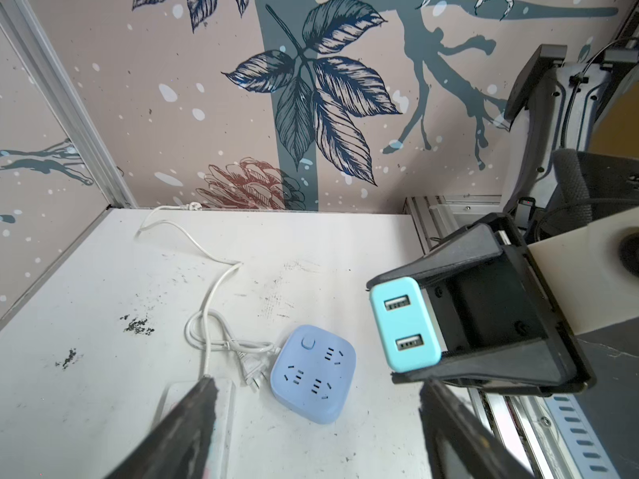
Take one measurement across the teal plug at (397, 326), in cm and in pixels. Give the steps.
Actual span ≈ 2.5 cm
Endpoints: (379, 332), (431, 317)
Span in pixels = sqrt((431 - 379)^2 + (332 - 317)^2) = 54 px
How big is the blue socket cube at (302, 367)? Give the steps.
Actual span ≈ 9.9 cm
Endpoints: (278, 355), (349, 390)
Span in pixels = sqrt((349 - 278)^2 + (390 - 355)^2) = 79 px
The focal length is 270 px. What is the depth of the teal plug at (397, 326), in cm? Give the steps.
Depth = focal length * actual span / span in pixels = 270 * 2.5 / 54 = 12.5 cm
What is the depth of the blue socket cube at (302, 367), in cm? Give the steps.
Depth = focal length * actual span / span in pixels = 270 * 9.9 / 79 = 33.8 cm
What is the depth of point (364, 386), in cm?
35.8
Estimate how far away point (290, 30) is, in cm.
43.8
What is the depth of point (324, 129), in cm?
55.0
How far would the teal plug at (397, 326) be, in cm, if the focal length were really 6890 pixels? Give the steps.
Depth = focal length * actual span / span in pixels = 6890 * 2.5 / 54 = 319.0 cm
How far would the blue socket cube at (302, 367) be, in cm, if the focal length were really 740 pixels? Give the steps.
Depth = focal length * actual span / span in pixels = 740 * 9.9 / 79 = 92.7 cm
